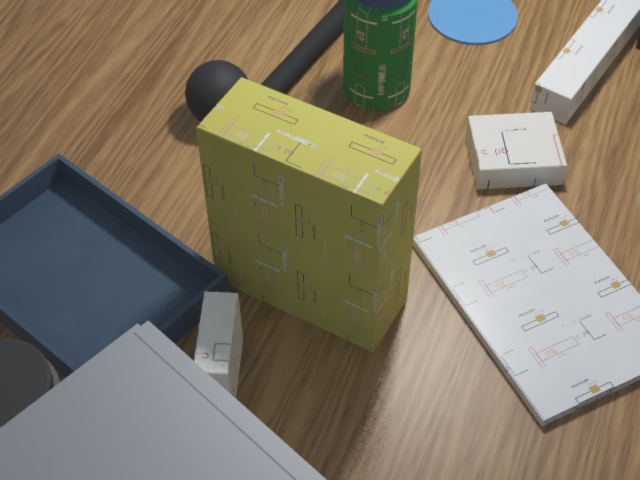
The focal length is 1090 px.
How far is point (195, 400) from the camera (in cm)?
65.6
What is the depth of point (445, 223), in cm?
103.0
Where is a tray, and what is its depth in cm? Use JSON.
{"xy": [91, 268], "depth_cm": 99.4}
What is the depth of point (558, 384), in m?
0.91
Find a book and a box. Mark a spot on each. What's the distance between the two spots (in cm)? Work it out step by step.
Book: pixel (540, 300), depth ≈ 96.1 cm
Box: pixel (310, 210), depth ≈ 83.8 cm
Difference in the image plane ≈ 21.5 cm
Depth difference = 96.1 − 83.8 = 12.3 cm
Straight-line distance = √(difference in the image plane² + depth difference²) = √(21.5² + 12.3²) = 24.8 cm
